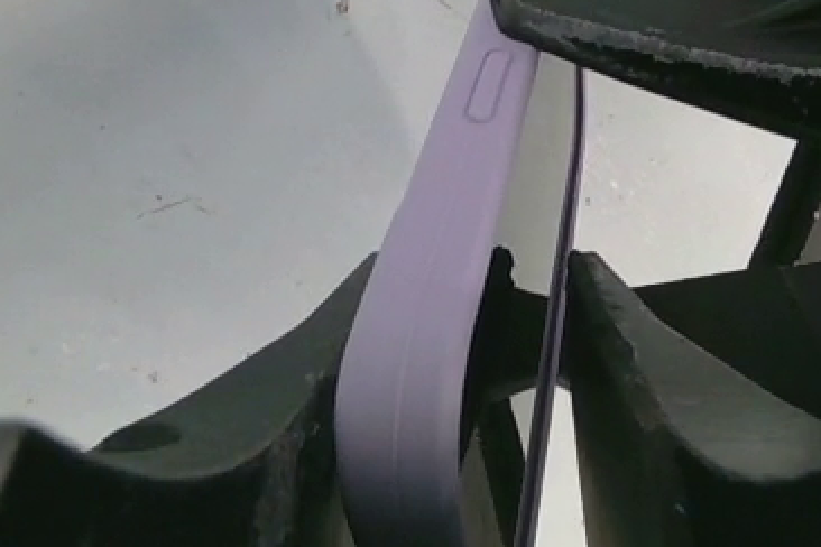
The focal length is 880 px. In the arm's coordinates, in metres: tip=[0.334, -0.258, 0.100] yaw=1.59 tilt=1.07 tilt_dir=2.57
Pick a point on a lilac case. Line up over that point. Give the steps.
Lilac case: pixel (407, 350)
Spot straight below the gripper: (229, 225)
Offset right in the image ≈ -0.051 m, ignoring height (the point only appears right of the landing spot because of the viewpoint)
Offset up in the image ≈ 0.004 m
Image right, in the arm's axes = (cos(yaw), sin(yaw)) = (cos(1.59), sin(1.59)) = (-0.019, 1.000)
Image up, in the arm's axes = (-sin(yaw), cos(yaw)) = (-1.000, -0.019)
Move = offset right × image right + offset up × image up = -0.051 × (-0.019, 1.000) + 0.004 × (-1.000, -0.019) = (-0.003, -0.051) m
New position = tip + move = (0.334, -0.258) + (-0.003, -0.051) = (0.331, -0.309) m
Length of the move = √((-0.003)² + (-0.051)²) = 0.051 m
Already lined up (within 0.02 m)? 0.051 ≥ 0.02, so no
